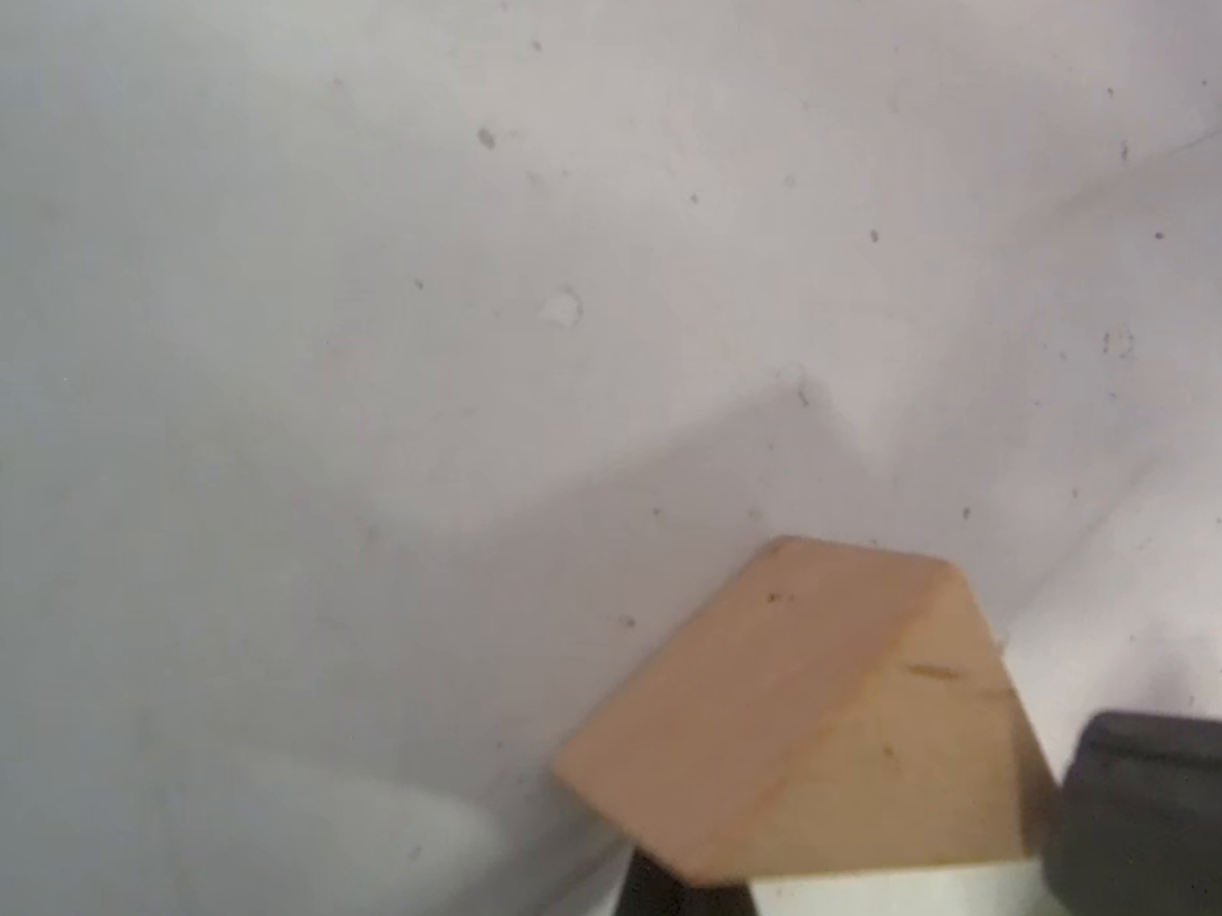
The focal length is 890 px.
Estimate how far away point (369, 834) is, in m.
0.086
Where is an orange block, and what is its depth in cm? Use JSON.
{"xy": [814, 741], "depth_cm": 8.1}
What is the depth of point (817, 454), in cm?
11.8
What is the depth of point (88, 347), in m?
0.074
